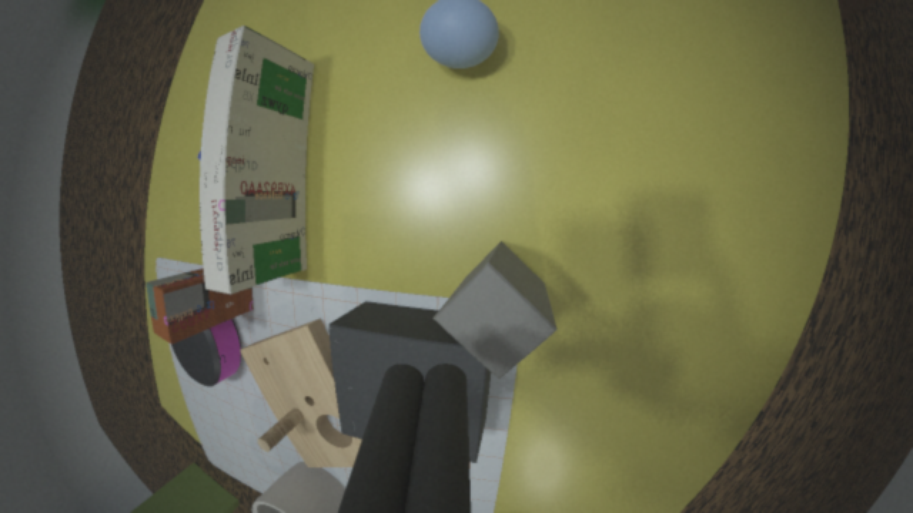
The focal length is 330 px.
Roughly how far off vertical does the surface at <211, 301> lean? about 0°
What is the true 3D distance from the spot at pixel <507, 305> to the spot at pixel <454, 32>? about 5.1 inches
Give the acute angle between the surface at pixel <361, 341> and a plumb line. about 90°
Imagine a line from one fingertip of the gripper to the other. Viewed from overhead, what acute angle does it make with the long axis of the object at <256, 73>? about 86°
